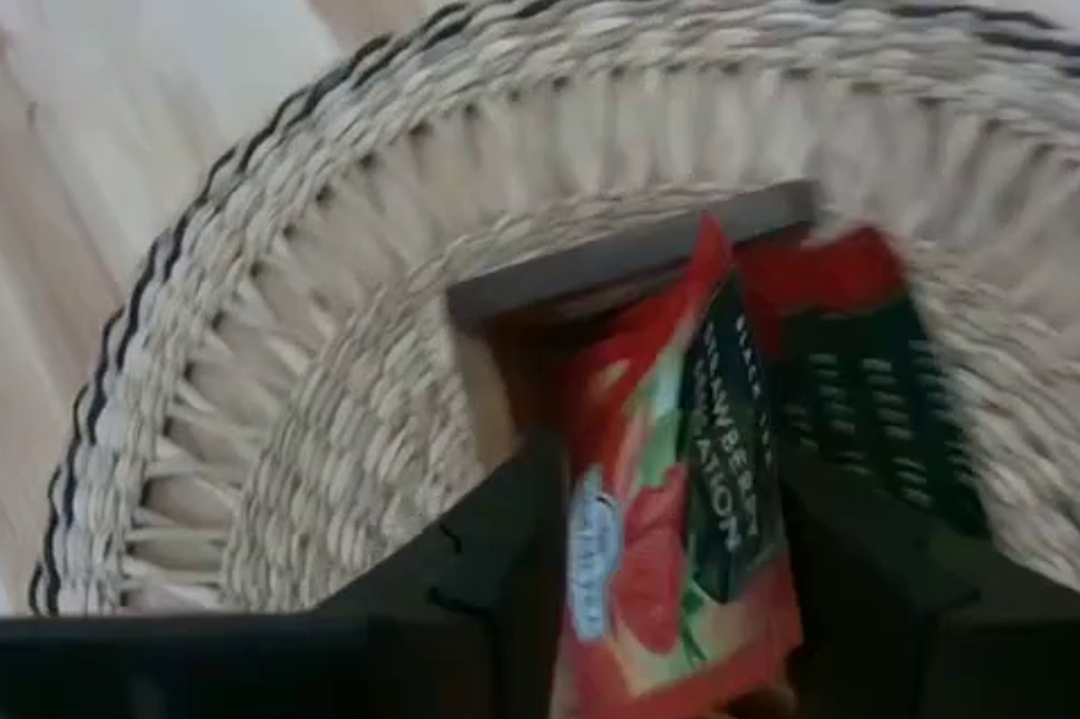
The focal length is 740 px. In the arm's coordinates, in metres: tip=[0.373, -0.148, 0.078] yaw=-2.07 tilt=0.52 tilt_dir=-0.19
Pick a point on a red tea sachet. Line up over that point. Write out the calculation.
Red tea sachet: at (682, 616)
Going straight down, the gripper lands at: (681, 445)
Gap right in the picture ≈ 0.005 m
Gap up in the picture ≈ -0.018 m
Picture right, in the arm's axes = (cos(yaw), sin(yaw)) = (cos(-2.07), sin(-2.07)) = (-0.479, -0.878)
Picture up, in the arm's axes = (-sin(yaw), cos(yaw)) = (0.878, -0.479)
Move = gap right × picture right + gap up × picture up = 0.005 × (-0.479, -0.878) + (-0.018) × (0.878, -0.479) = (-0.018, 0.004) m
Target = tip + move = (0.373, -0.148) + (-0.018, 0.004) = (0.355, -0.144) m
Length of the move = √((-0.018)² + 0.004²) = 0.018 m
Lined up already (within 0.02 m)? 0.018 < 0.02, so yes
